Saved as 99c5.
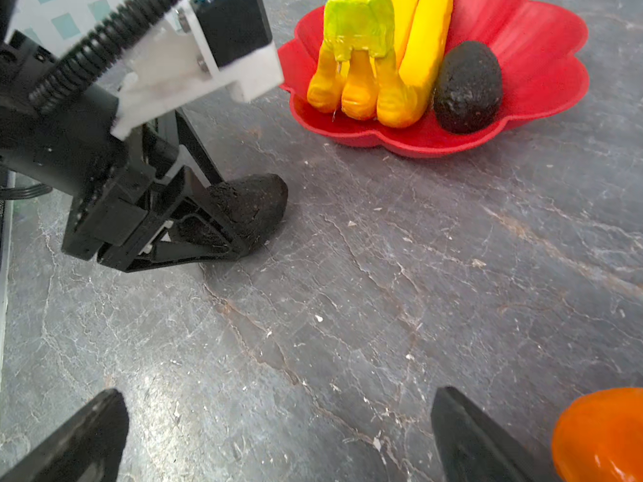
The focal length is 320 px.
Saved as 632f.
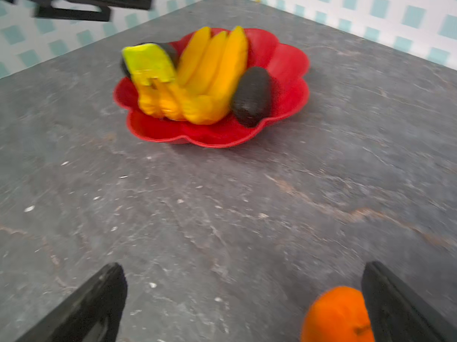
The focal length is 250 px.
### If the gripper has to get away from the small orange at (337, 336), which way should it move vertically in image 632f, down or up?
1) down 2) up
2)

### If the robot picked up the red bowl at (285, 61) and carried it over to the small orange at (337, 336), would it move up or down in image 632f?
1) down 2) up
1)

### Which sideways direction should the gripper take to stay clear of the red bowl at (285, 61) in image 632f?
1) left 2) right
1)

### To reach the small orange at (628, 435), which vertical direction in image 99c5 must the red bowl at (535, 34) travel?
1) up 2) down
2)

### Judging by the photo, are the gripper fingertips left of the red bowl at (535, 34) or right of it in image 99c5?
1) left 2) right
1)

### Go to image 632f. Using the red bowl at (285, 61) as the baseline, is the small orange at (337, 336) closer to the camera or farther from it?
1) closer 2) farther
1)

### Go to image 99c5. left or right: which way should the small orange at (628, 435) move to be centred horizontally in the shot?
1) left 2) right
1)

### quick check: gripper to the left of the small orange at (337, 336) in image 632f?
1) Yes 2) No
1)

